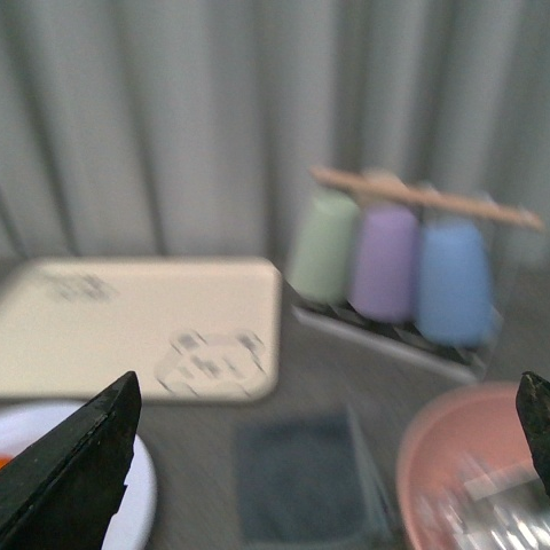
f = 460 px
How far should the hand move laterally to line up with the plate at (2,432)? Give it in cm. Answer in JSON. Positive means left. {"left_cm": 27.1}
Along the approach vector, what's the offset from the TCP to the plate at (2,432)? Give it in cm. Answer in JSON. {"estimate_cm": 21.9}
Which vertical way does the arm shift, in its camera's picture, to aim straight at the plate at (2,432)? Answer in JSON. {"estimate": "down"}
